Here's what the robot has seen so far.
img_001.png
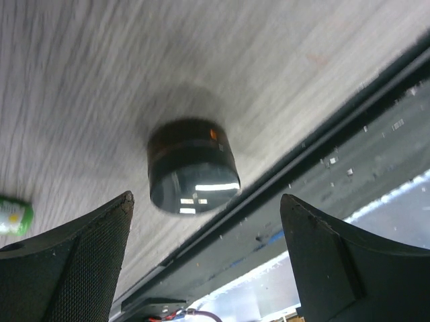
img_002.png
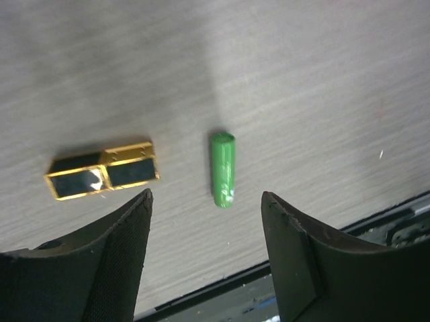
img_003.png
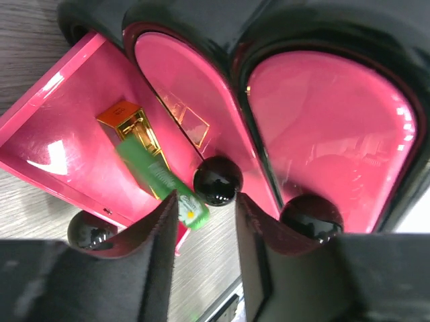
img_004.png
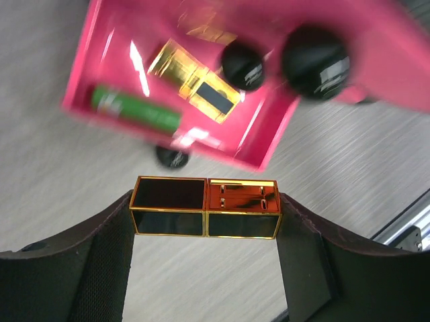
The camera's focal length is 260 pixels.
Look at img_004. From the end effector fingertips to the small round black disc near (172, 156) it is 7 cm.
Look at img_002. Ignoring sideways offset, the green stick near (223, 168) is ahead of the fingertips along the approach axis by 5 cm.
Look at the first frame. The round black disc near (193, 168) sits 12 cm from the camera.
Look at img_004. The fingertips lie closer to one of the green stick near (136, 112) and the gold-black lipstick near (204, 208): the gold-black lipstick.
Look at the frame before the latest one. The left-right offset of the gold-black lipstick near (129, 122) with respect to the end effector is 5 cm to the left.
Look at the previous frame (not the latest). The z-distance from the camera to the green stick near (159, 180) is 17 cm.
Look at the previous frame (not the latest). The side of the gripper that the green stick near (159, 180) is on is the left.
